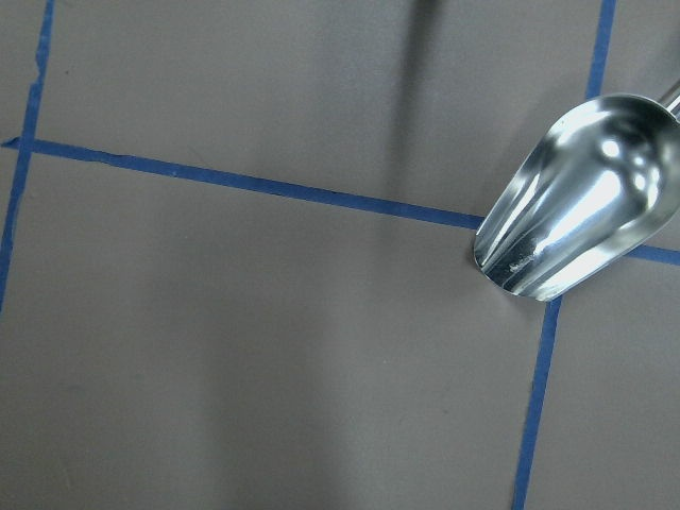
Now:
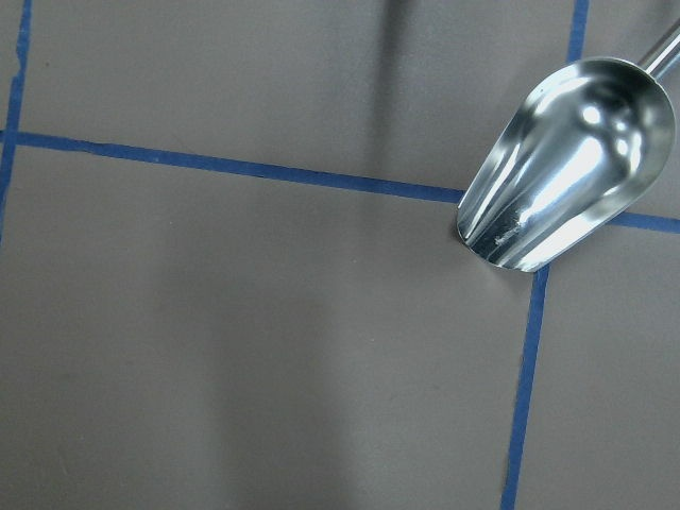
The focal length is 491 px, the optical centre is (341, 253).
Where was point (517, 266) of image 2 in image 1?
[532, 294]
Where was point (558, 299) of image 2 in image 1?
[569, 327]
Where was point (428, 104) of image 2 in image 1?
[448, 129]
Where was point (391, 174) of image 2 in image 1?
[409, 198]
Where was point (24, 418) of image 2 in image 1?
[29, 428]
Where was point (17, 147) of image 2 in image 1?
[33, 155]
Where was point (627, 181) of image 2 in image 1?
[644, 215]
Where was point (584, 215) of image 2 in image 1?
[600, 247]
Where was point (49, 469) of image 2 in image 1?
[52, 480]
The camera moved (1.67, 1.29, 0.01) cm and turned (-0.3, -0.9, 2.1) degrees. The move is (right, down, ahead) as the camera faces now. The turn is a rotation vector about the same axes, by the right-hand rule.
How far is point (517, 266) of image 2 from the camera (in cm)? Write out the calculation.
In image 1: (532, 294)
Lens distortion: small
With the camera's turn undone = (532, 294) rotated by (0.3, 0.9, -2.1) degrees = (542, 284)
Parallax in x = 542 - 517 = 25 px
Pixels from centre = 542 - 341 = 201 px
Depth = (focal length * move right - pixels from centre * move ahead) / parallax = (491 * 1.67 - 201 * 0.01) / 25 = (819.97 - 2.01) / 25 = 817.96 / 25 = 32.7 cm
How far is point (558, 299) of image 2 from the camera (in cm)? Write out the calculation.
In image 1: (569, 327)
Lens distortion: small
With the camera's turn undone = (569, 327) rotated by (0.3, 0.9, -2.1) degrees = (581, 316)
Parallax in x = 581 - 558 = 23 px
Pixels from centre = 581 - 341 = 240 px
Depth = (focal length * move right - pixels from centre * move ahead) / parallax = (491 * 1.67 - 240 * 0.01) / 23 = (819.97 - 2.4) / 23 = 817.57 / 23 = 35.5 cm
